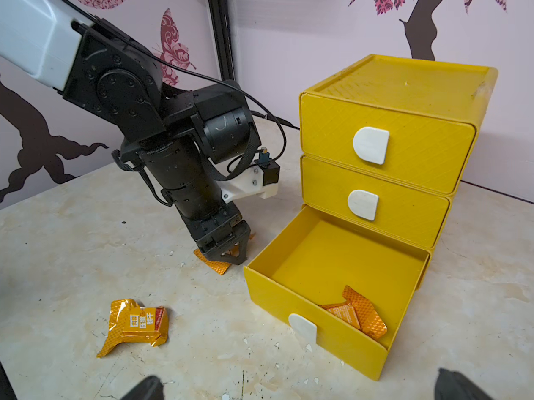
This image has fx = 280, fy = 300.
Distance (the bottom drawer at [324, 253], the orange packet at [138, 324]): 26.7 cm
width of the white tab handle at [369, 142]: 3.7 cm
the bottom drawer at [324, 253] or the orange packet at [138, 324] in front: the orange packet
